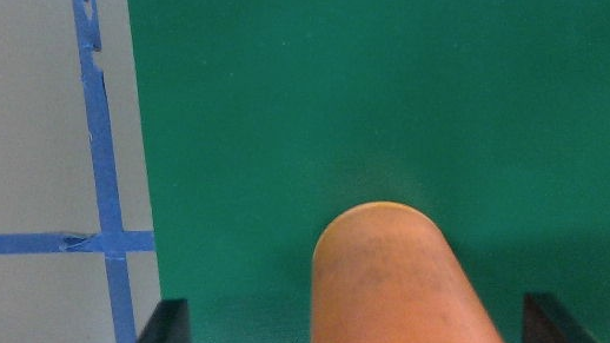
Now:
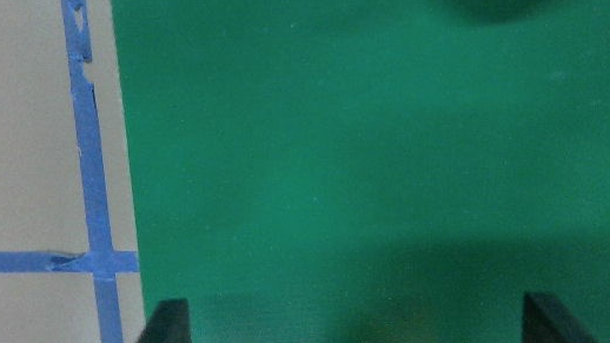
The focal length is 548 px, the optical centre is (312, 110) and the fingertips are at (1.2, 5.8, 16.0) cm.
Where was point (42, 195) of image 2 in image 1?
[55, 179]
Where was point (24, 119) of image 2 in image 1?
[36, 106]
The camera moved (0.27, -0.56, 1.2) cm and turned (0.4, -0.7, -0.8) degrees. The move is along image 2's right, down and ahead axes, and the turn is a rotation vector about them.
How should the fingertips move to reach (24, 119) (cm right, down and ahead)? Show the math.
In image 1: (36, 106)
Lens distortion: small
Without the rotation = (36, 106) rotated by (-0.4, 0.7, 0.8) degrees = (44, 106)
Shift in x = 44 − 24 = 20 px
Pixels from centre = 44 − 312 = -268 px
Depth = (focal length × move right − pixels from centre × move ahead) ÷ shift = (548 × 0.27 − (-268) × 1.2) ÷ 20 = (147.96 − (-321.6)) ÷ 20 = 469.56 ÷ 20 = 23.5 cm
Right of the camera = (x − centre x) × depth ÷ focal length = (24 − 312) × 23.5 ÷ 548 = -12.4 cm
Down from the camera = (y − centre y) × depth ÷ focal length = (119 − 110) × 23.5 ÷ 548 = 0.4 cm
From the fingertips = (right, down, depth) − fingertips = (-12.4, 0.4, 23.5) − (1.2, 5.8, 16.0) = (-13.6, -5.4, 7.5) cm
Between the fingers? no
